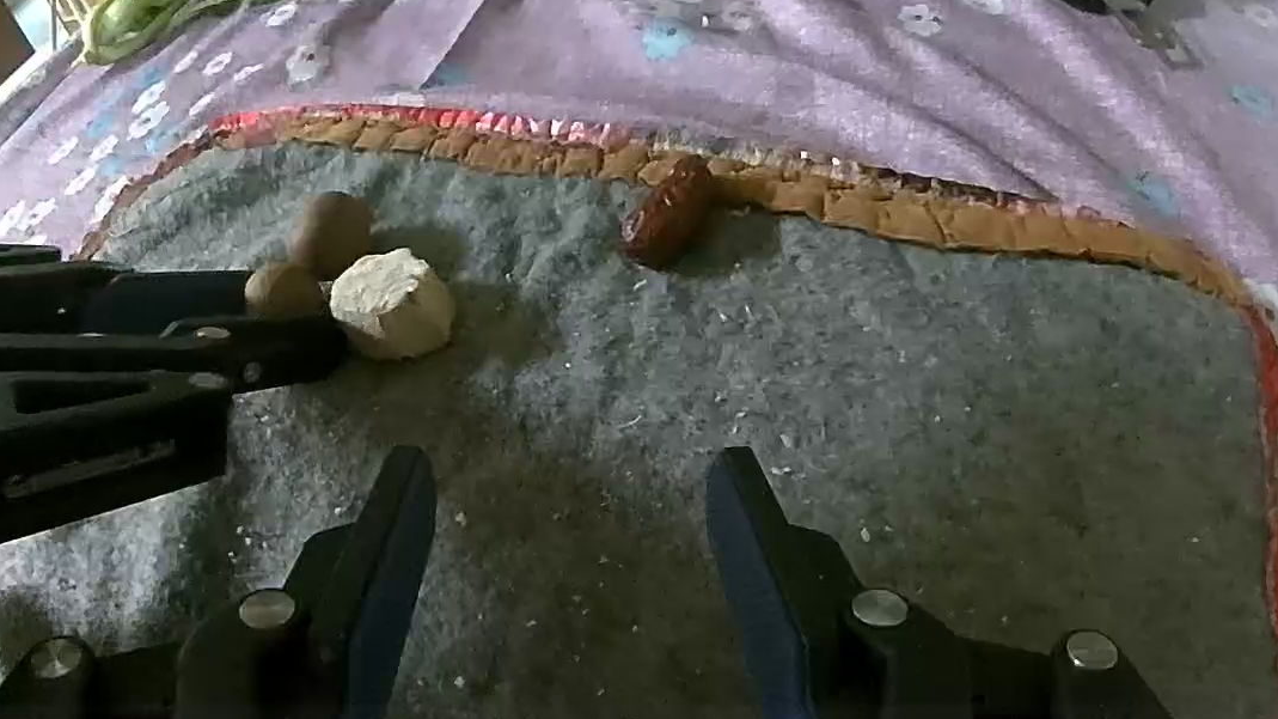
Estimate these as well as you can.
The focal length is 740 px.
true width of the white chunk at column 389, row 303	28 millimetres
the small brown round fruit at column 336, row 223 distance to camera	201 millimetres
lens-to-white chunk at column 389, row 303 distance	176 millimetres
